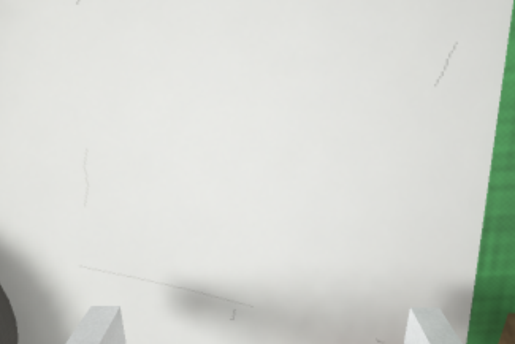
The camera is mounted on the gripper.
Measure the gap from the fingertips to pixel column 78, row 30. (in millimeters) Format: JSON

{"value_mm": 107}

